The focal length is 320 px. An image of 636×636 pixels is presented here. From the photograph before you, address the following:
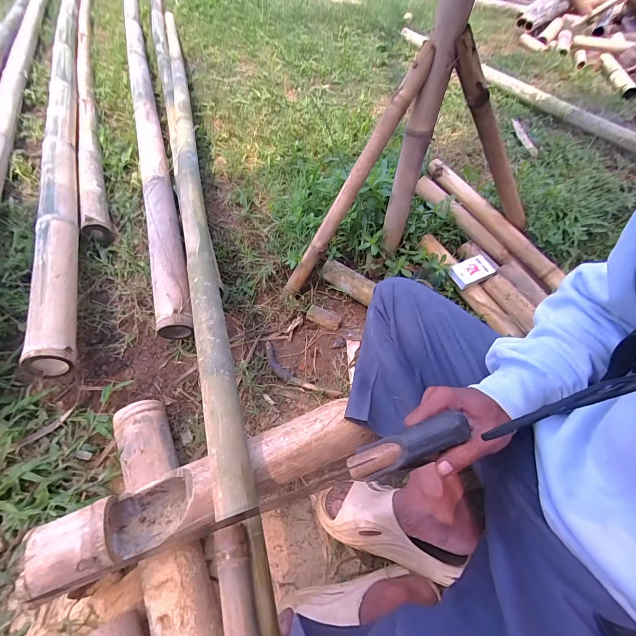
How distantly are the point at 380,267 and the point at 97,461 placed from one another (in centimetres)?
76.3

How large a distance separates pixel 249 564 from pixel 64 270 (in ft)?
2.30

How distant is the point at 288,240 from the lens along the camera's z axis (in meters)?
0.88

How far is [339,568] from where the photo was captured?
53.3 cm

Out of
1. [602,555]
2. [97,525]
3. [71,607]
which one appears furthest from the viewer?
[71,607]

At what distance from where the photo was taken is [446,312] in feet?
1.70

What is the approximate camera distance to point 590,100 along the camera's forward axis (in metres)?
1.35

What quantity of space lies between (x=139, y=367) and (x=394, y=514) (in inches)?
23.96

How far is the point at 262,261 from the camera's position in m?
0.87

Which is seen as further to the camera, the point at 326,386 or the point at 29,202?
the point at 29,202

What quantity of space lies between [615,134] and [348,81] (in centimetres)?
103.7

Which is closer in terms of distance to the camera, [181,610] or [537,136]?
[181,610]

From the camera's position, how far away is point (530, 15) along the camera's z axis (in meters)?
1.64

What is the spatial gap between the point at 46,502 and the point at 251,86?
152.0 centimetres

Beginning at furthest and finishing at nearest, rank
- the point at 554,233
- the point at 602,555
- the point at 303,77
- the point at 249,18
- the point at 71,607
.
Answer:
1. the point at 249,18
2. the point at 303,77
3. the point at 554,233
4. the point at 71,607
5. the point at 602,555

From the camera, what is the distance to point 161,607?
1.398 feet

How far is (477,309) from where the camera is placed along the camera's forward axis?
824mm

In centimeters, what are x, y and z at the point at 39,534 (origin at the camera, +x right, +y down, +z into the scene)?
(-34.9, 27.1, 39.5)

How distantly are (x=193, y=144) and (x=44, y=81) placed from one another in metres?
0.86

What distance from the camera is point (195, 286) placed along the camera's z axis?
61.2cm

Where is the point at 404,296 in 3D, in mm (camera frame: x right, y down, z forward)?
(151, -37, 549)

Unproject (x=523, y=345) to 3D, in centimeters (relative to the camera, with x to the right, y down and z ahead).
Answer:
(23.6, 3.1, 36.3)

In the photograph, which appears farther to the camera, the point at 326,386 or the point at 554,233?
the point at 554,233
